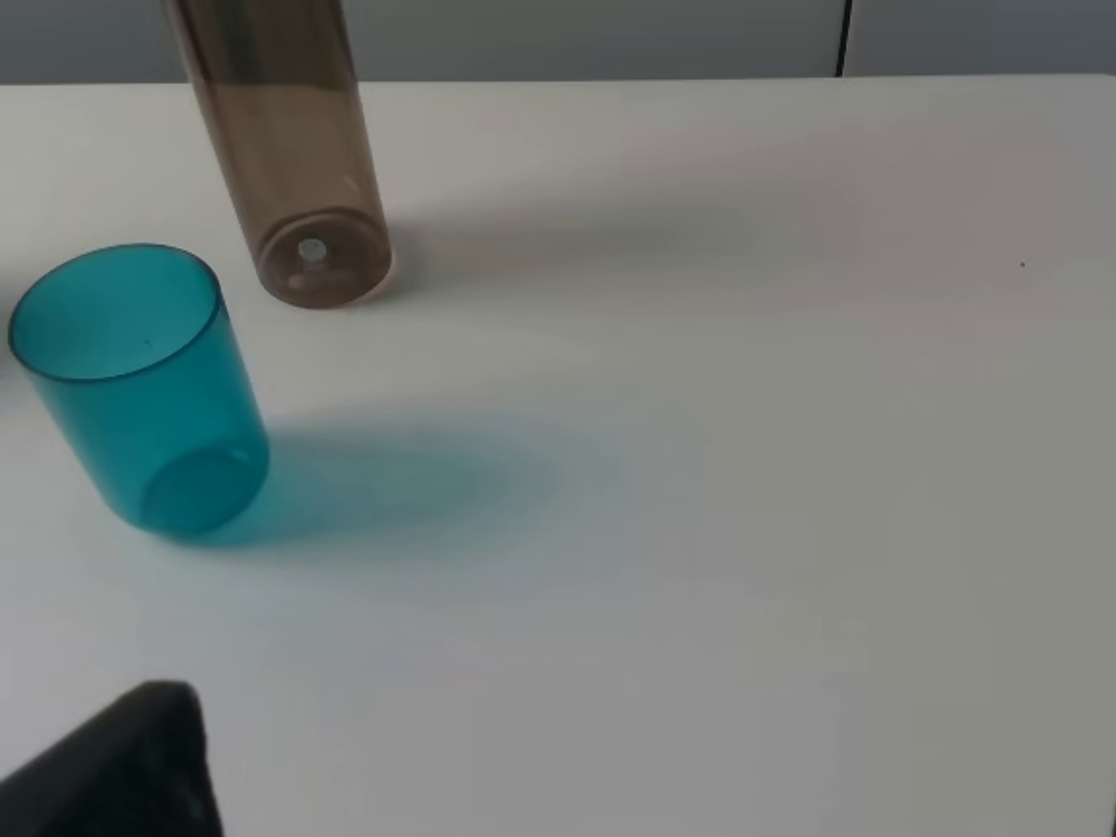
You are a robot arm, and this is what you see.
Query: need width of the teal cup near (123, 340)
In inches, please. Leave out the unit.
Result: 2.5
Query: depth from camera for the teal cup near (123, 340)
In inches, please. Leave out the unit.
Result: 17.2
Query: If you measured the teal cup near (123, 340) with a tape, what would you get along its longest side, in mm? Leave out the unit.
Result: 106
